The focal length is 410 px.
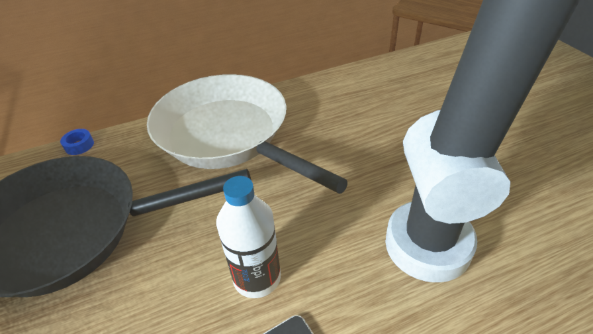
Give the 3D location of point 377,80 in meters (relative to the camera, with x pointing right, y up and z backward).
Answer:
(0.166, 0.177, -0.842)

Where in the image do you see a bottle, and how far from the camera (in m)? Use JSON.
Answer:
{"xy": [249, 239], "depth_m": 0.426}

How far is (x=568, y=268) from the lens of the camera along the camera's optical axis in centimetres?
51.8

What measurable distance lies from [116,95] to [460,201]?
229.5 centimetres

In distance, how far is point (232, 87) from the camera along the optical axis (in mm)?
802

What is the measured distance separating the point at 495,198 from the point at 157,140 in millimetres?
510

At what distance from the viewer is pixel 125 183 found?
0.607 meters

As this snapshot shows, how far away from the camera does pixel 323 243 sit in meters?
0.561

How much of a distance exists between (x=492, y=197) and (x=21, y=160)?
738mm

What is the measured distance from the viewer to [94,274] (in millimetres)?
543

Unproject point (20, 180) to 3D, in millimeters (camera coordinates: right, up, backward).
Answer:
(-421, -21, -627)

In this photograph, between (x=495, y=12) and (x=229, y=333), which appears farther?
(x=229, y=333)

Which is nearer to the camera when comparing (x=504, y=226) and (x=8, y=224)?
(x=504, y=226)

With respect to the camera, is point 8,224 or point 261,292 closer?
point 261,292

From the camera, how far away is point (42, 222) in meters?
0.605

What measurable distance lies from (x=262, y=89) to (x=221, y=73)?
69.34 inches

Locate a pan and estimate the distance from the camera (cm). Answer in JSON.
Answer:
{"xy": [72, 220], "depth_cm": 60.5}

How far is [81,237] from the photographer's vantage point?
1.909 ft

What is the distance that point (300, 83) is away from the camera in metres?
0.846
